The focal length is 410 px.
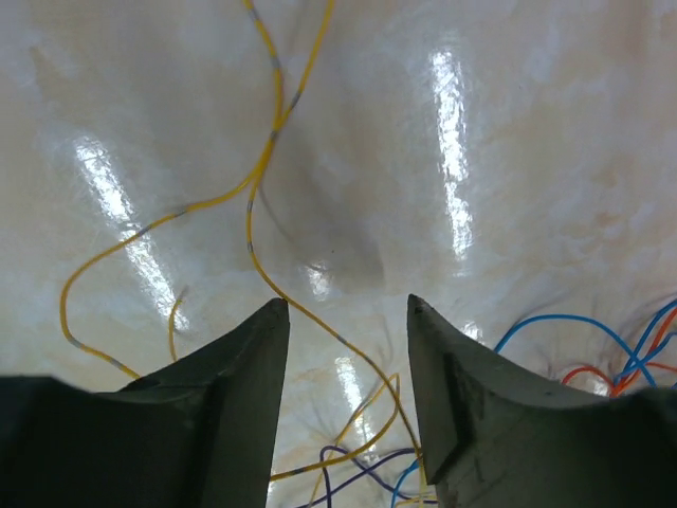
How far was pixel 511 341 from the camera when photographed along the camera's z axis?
0.626 ft

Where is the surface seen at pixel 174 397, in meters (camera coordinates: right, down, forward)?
(-0.025, 0.021, 0.061)

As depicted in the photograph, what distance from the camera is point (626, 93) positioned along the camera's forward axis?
0.472ft

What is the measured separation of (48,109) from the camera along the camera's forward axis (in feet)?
0.401

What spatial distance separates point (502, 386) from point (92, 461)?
60 millimetres

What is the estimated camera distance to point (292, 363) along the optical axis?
17.9cm

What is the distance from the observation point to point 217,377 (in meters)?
0.077

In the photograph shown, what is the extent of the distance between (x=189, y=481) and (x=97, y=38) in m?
0.119

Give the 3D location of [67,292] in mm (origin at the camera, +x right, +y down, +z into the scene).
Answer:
(-101, 14, 150)

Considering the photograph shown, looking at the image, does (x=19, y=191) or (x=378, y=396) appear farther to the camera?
(x=378, y=396)

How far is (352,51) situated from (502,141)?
0.061 meters

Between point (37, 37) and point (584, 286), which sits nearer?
point (37, 37)

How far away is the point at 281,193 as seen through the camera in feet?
0.472

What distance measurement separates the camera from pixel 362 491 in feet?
0.747

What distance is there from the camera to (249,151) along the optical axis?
0.136 meters

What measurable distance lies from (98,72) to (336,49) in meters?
0.071

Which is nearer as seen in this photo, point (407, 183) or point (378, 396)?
point (407, 183)
